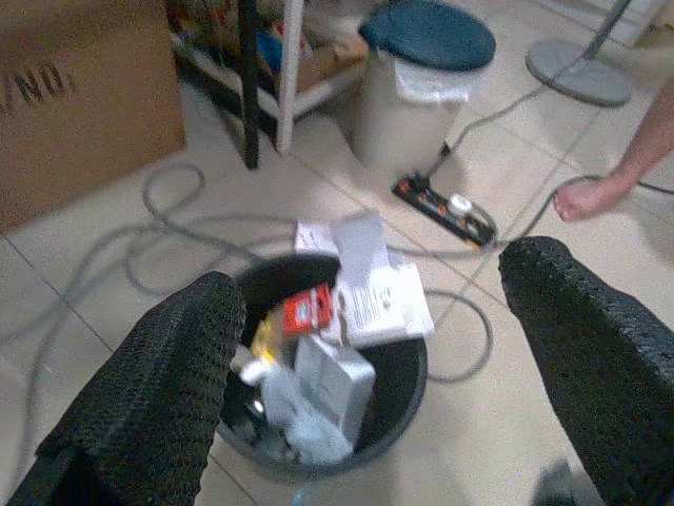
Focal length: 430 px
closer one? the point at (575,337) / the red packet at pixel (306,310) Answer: point at (575,337)
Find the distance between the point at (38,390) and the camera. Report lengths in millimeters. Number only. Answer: 624
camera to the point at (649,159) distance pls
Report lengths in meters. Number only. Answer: 0.936
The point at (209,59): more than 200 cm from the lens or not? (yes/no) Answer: no
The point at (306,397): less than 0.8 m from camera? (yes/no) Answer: yes
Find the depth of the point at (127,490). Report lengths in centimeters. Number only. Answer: 5.8
